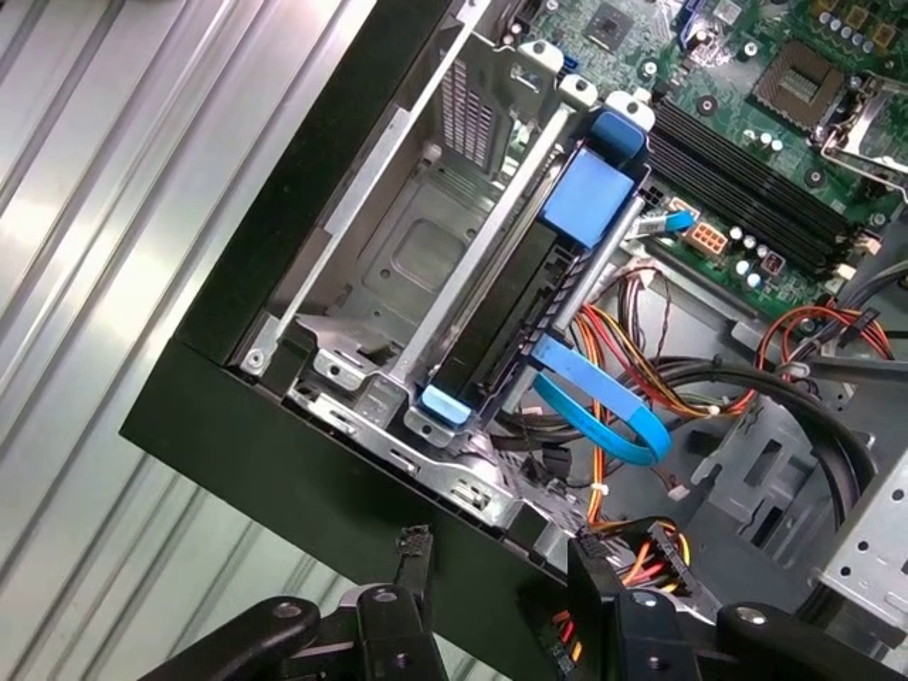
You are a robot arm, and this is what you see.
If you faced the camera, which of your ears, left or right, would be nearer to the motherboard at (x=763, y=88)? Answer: left
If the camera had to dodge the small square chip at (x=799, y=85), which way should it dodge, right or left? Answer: left
